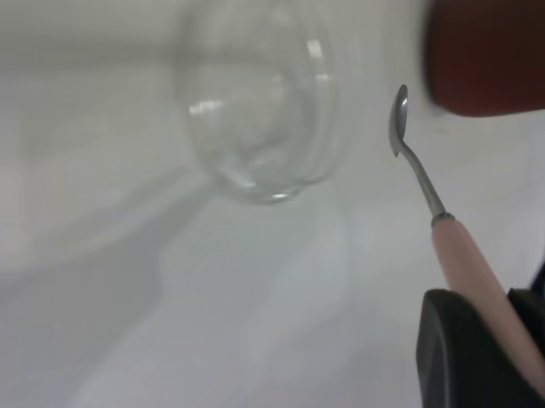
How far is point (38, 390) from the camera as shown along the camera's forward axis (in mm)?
149

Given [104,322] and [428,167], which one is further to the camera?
[428,167]

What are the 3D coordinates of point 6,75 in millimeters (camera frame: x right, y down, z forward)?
(-69, -34, 134)

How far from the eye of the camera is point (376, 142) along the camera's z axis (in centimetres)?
30.7

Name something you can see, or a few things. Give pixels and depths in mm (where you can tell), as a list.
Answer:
- spoon [443,229]
- lid [260,127]: 218 mm

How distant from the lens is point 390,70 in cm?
31.2

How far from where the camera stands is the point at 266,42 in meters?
0.21

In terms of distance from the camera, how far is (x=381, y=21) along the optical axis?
298mm

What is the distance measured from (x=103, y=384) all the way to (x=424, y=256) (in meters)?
0.28

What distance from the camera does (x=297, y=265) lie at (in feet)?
0.83

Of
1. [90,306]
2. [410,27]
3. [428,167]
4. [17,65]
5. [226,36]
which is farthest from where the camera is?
[428,167]

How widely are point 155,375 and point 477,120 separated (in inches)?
14.64

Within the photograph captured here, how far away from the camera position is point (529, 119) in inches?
24.56

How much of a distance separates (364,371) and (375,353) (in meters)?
0.02

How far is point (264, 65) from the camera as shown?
0.21 meters

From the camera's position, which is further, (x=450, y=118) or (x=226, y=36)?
(x=450, y=118)

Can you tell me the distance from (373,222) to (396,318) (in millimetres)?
82

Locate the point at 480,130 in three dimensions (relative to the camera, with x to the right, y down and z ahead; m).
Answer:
(0.180, -0.071, 0.466)
